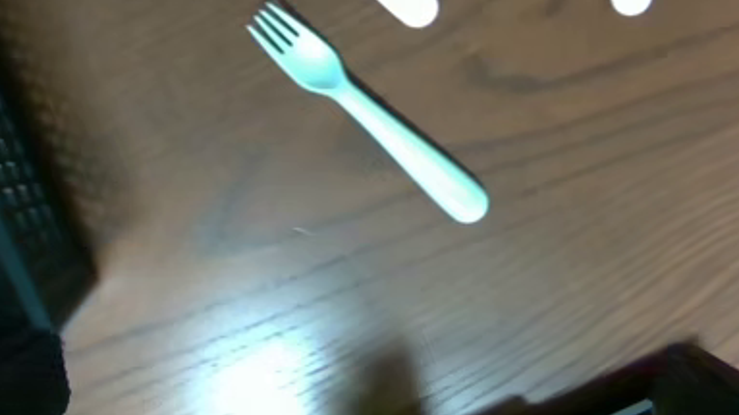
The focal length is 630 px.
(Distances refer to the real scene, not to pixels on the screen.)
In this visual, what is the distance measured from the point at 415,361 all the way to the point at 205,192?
0.151 metres

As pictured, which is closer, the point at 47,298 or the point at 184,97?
the point at 47,298

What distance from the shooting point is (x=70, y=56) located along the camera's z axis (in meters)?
0.325

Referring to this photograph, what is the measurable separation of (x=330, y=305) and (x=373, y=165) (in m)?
0.082

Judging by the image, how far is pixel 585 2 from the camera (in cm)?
33.2

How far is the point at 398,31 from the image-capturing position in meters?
0.330

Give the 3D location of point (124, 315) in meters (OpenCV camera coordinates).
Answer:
(-0.136, 0.060, 0.350)

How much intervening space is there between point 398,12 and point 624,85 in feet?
0.426

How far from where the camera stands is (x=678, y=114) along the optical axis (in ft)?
1.127

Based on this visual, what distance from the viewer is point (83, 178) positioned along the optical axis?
0.336 meters

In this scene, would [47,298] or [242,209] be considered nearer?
[47,298]

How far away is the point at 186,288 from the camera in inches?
13.73

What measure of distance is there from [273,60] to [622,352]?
0.835ft

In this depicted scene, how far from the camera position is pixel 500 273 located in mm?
354

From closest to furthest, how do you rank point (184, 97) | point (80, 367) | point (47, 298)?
point (47, 298) < point (184, 97) < point (80, 367)

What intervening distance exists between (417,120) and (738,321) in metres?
0.216

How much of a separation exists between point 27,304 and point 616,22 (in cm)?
31.7

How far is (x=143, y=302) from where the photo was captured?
349 mm

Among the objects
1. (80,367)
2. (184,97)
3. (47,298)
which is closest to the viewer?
(47,298)

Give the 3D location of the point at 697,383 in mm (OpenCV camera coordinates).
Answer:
(44, 23, 87)

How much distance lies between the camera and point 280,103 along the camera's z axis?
0.334 metres

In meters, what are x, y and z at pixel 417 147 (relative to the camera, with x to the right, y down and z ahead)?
(0.026, -0.033, 0.338)

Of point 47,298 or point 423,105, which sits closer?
point 47,298
